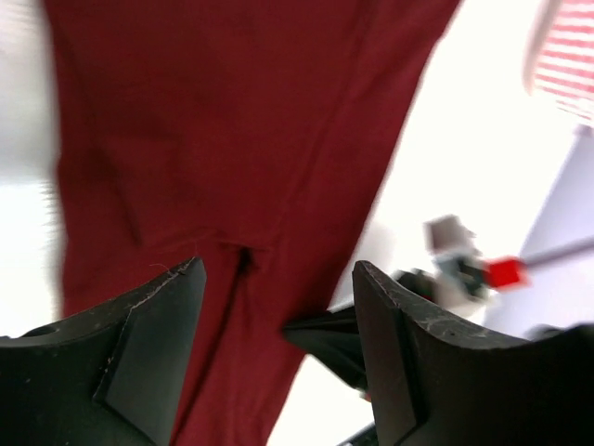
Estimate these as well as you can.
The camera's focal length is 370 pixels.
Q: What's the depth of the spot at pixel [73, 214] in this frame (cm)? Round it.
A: 18 cm
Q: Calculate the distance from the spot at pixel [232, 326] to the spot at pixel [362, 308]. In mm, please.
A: 172 mm
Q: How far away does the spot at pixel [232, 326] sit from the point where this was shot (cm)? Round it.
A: 28 cm
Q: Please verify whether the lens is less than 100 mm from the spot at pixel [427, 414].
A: Yes
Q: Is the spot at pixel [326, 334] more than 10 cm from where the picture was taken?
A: Yes
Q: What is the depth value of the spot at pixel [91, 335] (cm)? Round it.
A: 7 cm
